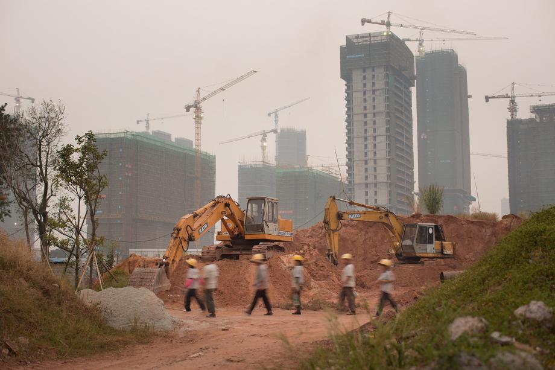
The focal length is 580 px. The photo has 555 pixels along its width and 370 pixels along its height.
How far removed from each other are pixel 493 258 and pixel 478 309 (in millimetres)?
3175

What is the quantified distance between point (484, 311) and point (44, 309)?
386 inches

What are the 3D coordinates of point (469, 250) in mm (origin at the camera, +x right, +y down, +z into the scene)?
(13838, 4751, 41719)

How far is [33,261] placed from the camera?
49.8 feet

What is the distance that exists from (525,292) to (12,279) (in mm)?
11113

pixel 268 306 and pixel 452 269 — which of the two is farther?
pixel 452 269

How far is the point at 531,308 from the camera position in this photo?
7812 millimetres

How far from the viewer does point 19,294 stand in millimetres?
12984

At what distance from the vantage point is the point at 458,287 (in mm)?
10875

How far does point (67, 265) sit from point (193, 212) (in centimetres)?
691

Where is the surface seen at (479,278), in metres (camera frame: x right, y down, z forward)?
(3.72, 1.72, 10.62)

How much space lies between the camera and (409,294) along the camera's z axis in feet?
76.5

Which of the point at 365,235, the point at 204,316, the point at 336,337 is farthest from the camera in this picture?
the point at 365,235

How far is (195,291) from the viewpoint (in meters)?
19.4

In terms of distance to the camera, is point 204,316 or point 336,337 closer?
point 336,337

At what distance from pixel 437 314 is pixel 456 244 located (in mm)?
35587

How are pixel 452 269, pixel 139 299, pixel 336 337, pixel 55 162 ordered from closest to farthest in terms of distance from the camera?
pixel 336 337
pixel 139 299
pixel 55 162
pixel 452 269

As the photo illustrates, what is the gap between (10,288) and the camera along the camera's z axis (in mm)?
12977

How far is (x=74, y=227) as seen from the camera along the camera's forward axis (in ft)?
91.9

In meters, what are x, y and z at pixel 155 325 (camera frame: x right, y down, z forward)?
(-3.18, 3.66, 15.05)

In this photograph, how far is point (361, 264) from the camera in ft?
134

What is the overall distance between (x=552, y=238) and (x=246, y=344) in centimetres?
682

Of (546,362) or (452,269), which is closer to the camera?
(546,362)
